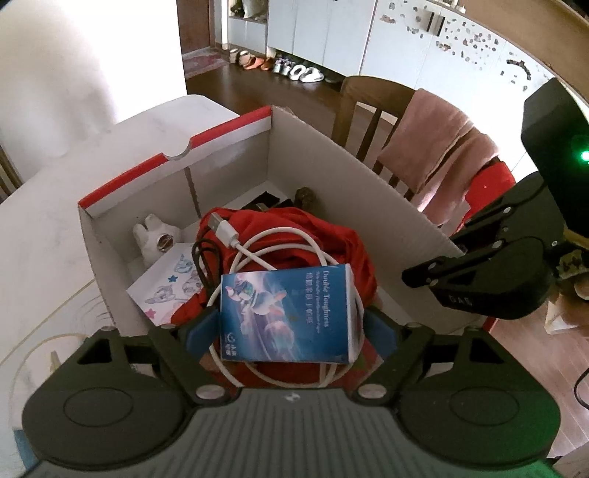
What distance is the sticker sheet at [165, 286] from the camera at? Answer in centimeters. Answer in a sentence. The distance from the camera to the sticker sheet at [165, 286] is 21.0cm.
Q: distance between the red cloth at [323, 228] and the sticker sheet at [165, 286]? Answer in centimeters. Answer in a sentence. As the crow flies, the red cloth at [323, 228] to the sticker sheet at [165, 286] is 13.6cm.
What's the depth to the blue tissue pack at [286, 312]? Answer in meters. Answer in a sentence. The distance from the camera to the blue tissue pack at [286, 312] is 0.136m.
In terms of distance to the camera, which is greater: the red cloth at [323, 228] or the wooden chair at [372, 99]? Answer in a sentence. Of the red cloth at [323, 228] and the wooden chair at [372, 99], the one with the larger depth is the wooden chair.
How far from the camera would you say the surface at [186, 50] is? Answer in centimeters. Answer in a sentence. The surface at [186, 50] sits 220.6cm from the camera.
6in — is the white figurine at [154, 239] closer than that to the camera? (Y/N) N
